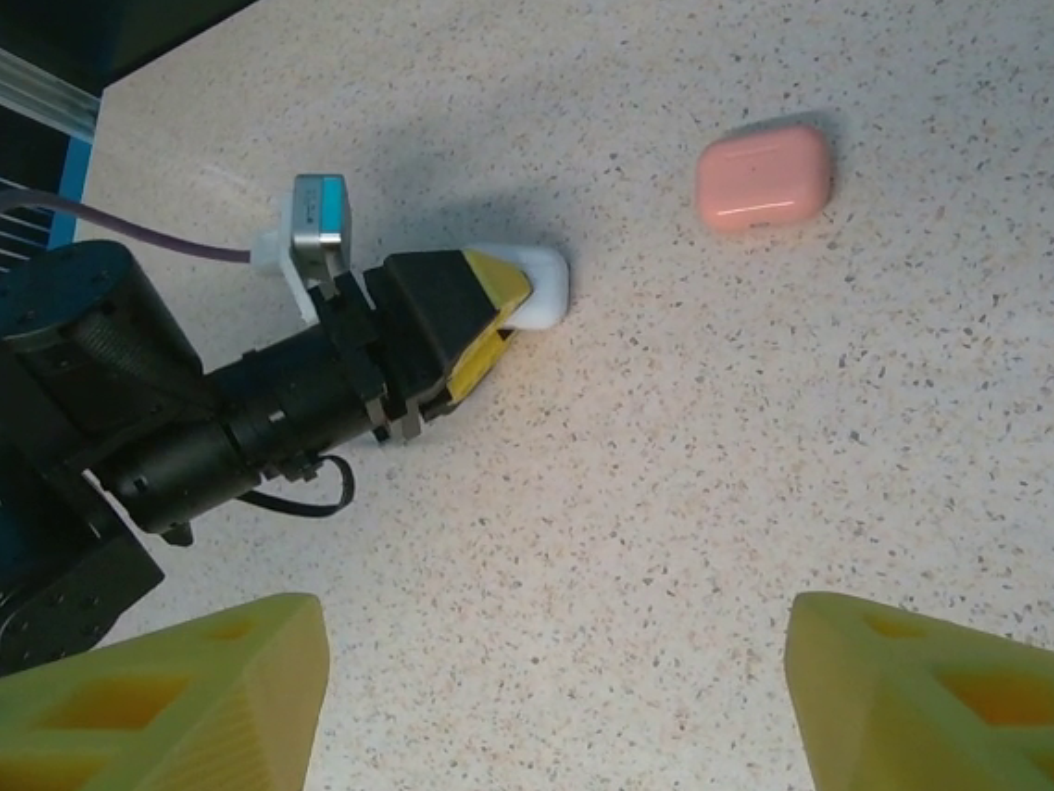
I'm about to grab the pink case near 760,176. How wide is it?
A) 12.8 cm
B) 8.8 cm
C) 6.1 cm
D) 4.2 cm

D)

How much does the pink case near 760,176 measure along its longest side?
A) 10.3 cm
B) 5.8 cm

B)

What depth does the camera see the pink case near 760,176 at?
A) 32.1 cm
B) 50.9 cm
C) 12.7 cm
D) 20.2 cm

A)

